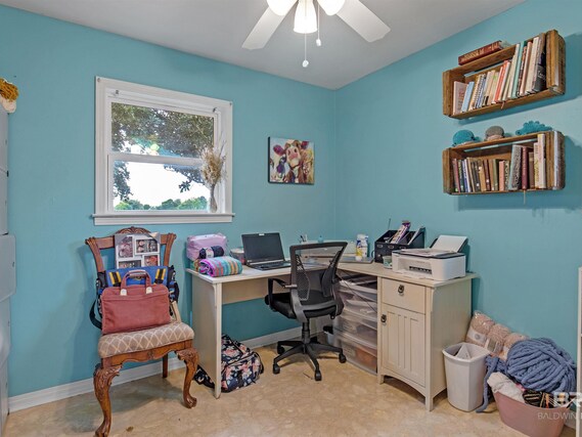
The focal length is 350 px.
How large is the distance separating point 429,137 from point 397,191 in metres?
0.52

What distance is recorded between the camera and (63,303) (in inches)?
91.7

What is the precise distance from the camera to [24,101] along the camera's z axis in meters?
2.20

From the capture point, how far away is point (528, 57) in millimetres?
1955

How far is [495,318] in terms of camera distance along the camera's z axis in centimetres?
231

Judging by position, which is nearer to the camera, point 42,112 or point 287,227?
point 42,112

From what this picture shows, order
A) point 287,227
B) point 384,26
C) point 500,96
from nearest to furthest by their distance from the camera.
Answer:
1. point 384,26
2. point 500,96
3. point 287,227

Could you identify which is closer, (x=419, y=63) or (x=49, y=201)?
(x=49, y=201)

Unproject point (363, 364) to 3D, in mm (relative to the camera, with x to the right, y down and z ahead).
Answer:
(559, 1125, 2678)

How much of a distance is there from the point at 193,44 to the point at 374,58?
4.79 feet

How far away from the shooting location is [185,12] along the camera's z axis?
7.31 ft

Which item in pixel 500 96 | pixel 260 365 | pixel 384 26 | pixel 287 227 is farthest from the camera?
pixel 287 227

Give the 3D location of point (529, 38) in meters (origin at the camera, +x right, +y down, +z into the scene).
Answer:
(1.43, -1.08, 2.08)

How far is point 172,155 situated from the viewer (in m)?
2.83

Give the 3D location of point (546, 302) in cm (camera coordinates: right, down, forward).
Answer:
(153, 50, 207)

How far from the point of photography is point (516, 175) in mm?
2041

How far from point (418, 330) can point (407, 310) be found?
13cm

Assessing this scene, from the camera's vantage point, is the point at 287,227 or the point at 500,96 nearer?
the point at 500,96

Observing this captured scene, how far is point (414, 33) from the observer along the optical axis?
2487mm

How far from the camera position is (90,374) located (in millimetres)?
2421

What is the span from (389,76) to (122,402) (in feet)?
10.5

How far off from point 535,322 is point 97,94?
126 inches

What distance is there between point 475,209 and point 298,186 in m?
1.59
